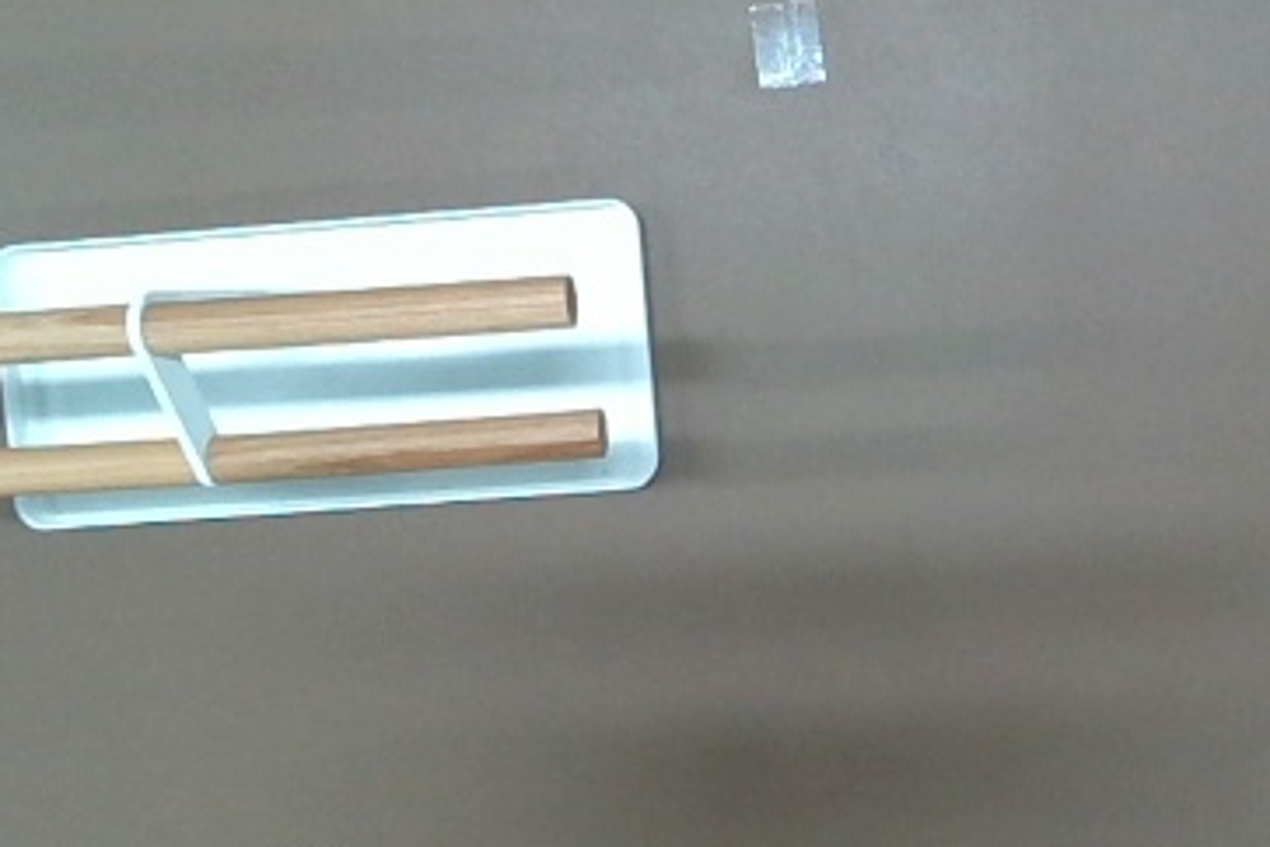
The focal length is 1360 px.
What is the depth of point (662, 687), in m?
0.506
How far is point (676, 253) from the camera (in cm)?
49.5
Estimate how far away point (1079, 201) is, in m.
0.492
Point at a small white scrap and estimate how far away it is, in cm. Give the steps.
Location: (788, 40)
Opposite edges: (781, 0), (792, 90)
Span in pixels = sqrt((792 - 781)**2 + (90 - 0)**2) = 91 px
Physical span ~ 3.3 cm
Distance = focal length * physical span / span in pixels = 1360 * 3.3 / 91 = 49.3 cm
